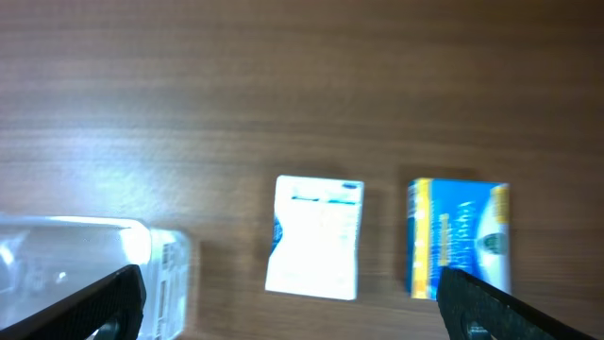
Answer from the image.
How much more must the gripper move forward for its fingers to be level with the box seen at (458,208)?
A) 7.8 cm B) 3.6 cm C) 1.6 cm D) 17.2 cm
D)
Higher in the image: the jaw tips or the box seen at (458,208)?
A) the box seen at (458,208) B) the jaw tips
A)
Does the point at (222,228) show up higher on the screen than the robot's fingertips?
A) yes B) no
A)
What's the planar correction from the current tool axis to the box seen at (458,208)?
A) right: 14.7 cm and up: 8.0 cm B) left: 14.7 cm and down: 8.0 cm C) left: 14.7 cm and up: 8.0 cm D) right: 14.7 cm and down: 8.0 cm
D)
